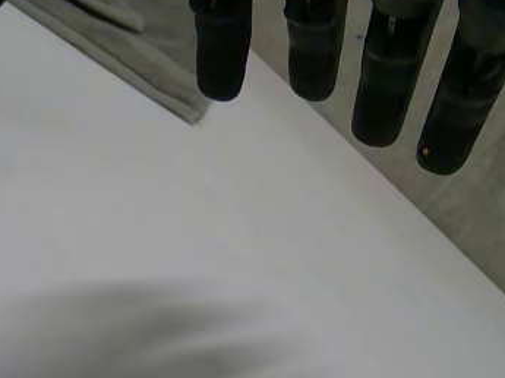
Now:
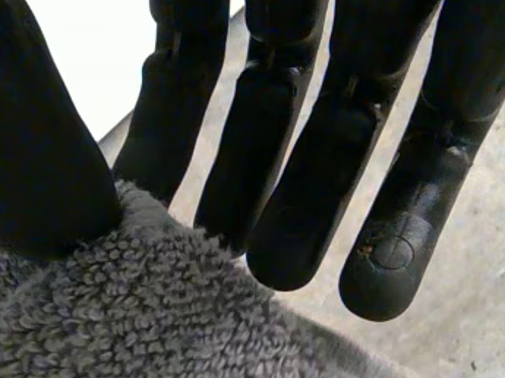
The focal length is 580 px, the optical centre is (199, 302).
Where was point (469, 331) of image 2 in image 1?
out of view
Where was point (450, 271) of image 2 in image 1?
out of view
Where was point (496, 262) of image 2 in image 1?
out of view
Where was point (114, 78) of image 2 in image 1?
out of view
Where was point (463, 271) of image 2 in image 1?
out of view
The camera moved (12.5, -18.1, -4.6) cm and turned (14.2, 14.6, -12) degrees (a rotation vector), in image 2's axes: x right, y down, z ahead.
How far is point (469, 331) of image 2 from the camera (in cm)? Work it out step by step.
Same point in image 1: out of view, so can't triangulate
Depth by eye ≈ 66.6 cm
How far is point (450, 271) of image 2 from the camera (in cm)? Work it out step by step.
Same point in image 1: out of view, so can't triangulate
Depth by eye ≈ 69.2 cm
